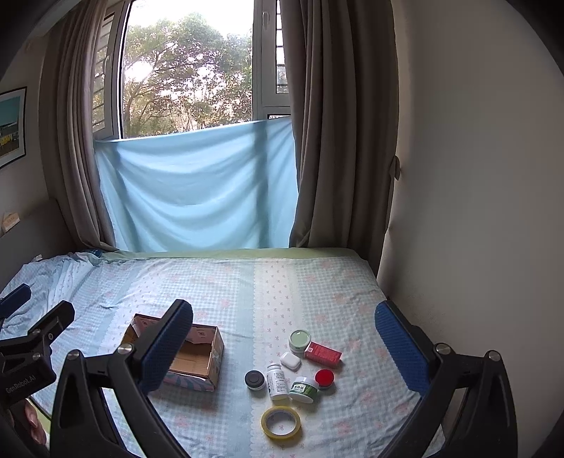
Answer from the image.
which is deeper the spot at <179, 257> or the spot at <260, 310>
the spot at <179, 257>
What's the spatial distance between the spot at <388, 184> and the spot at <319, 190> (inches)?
13.1 in
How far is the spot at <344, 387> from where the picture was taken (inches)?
19.3 in
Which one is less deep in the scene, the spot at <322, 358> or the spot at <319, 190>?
the spot at <322, 358>
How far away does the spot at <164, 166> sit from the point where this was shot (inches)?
41.0 in
